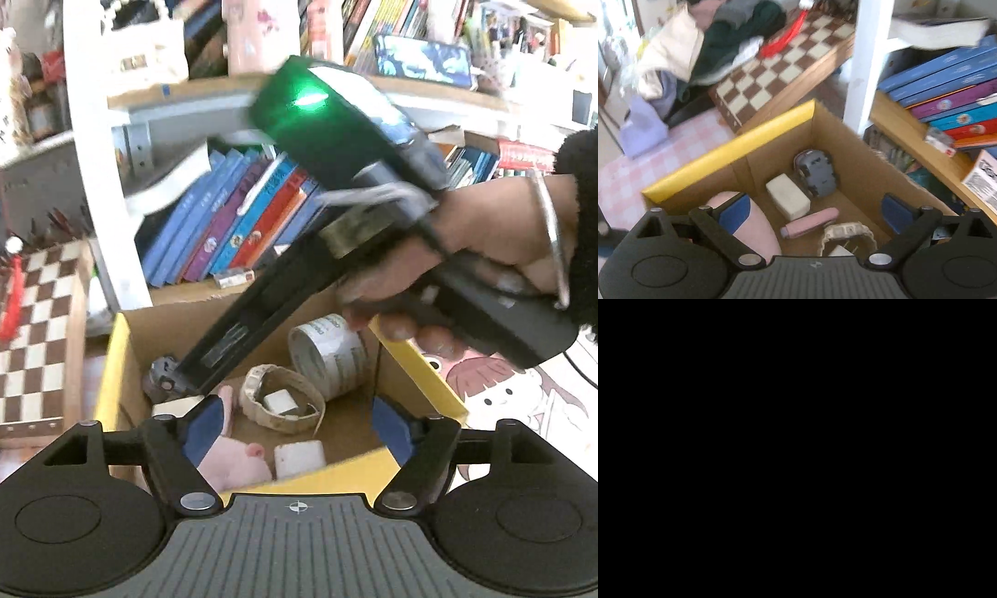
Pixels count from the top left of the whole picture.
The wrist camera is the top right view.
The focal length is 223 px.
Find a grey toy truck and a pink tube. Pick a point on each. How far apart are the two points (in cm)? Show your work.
Grey toy truck: at (816, 171), depth ≈ 27.0 cm
Pink tube: at (810, 222), depth ≈ 24.8 cm
Difference in the image plane ≈ 6.0 cm
Depth difference = 27.0 - 24.8 = 2.2 cm
Total distance = sqrt(difference in the image plane^2 + depth difference^2) = sqrt(6.0^2 + 2.2^2) = 6.4 cm
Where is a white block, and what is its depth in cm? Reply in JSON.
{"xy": [788, 197], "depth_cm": 25.3}
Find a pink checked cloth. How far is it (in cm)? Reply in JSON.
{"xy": [683, 147], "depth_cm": 34.7}
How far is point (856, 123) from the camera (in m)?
0.37
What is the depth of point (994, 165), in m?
0.24
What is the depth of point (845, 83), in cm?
44.3
